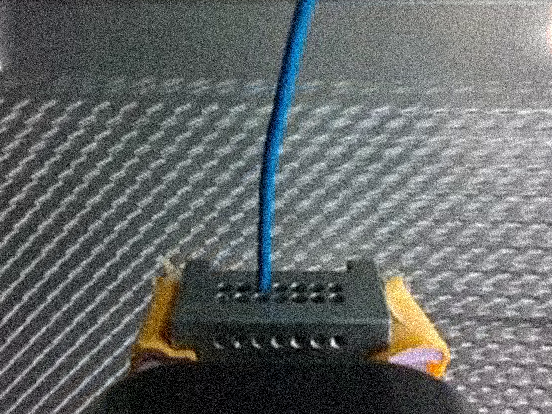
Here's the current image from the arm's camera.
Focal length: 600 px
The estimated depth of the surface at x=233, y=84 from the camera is 421 millimeters.
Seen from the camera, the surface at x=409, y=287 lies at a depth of 460 millimeters.
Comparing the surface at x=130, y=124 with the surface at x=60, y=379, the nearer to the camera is the surface at x=130, y=124.
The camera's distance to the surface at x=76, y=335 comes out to 500 millimeters.
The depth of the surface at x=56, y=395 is 521 millimeters.
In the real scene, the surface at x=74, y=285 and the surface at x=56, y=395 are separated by 110 millimeters, point to point.
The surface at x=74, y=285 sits 484 millimeters from the camera.
